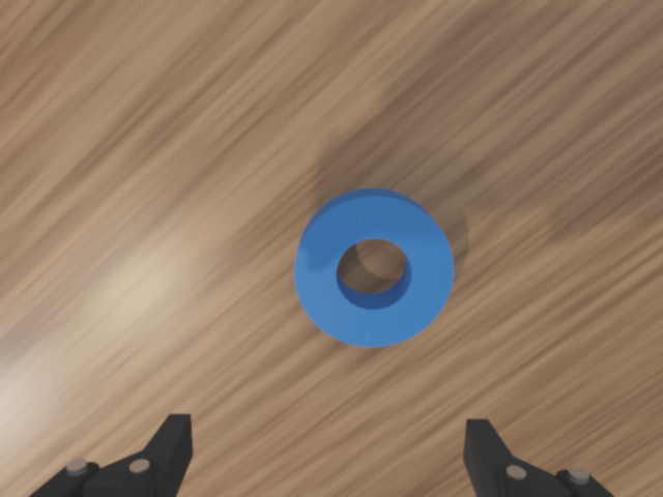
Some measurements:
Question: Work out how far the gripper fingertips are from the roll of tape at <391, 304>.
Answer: My estimate: 8.4 cm.

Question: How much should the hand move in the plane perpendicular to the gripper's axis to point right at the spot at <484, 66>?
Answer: Go 6.4 cm right and 11.0 cm up.

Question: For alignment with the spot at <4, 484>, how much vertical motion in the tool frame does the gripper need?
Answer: Roughly 9.6 cm down.

